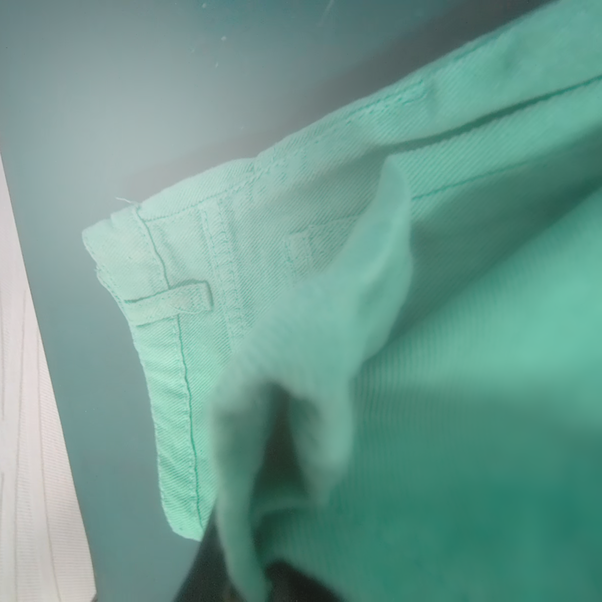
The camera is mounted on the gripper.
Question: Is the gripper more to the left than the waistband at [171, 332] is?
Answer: nope

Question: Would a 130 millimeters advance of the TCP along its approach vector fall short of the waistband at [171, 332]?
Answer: nope

